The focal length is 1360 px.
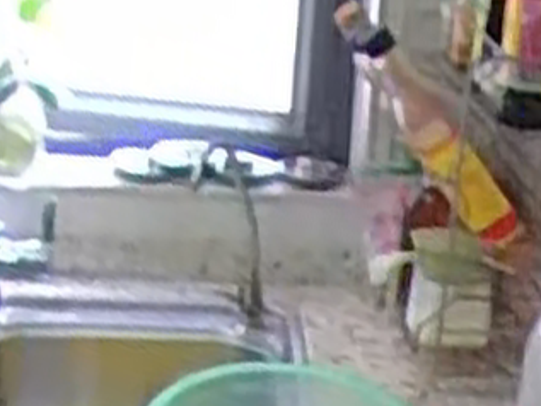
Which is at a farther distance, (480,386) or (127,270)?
(127,270)

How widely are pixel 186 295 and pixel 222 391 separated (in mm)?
323

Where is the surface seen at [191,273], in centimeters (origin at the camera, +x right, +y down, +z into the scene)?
(-8.7, 8.0, 154.1)

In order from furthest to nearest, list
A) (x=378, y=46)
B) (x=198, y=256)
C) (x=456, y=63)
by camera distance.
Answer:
(x=198, y=256)
(x=456, y=63)
(x=378, y=46)

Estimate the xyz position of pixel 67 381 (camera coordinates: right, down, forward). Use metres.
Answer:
(-0.210, 0.186, 1.437)

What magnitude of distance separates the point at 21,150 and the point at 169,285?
0.224 meters

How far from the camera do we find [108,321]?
1434 mm

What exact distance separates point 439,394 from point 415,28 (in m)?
0.422

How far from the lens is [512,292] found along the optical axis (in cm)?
130.0

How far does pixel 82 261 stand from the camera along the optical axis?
1579 mm

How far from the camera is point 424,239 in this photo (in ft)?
4.497

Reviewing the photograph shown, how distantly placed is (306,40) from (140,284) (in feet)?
1.509

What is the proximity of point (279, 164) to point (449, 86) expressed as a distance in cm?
28.9

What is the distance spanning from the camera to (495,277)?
4.267 feet

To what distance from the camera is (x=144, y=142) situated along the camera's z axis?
1583 millimetres

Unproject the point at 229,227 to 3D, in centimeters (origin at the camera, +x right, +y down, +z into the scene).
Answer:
(-4.4, 2.7, 149.6)

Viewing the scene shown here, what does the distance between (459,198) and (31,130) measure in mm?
530

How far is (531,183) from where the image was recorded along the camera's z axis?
1.238m

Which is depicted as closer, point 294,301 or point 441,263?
point 441,263

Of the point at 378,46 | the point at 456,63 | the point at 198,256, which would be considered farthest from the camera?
the point at 198,256

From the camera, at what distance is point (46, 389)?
56.73 inches

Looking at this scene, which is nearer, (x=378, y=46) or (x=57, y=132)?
(x=378, y=46)

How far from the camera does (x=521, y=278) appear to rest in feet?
4.181
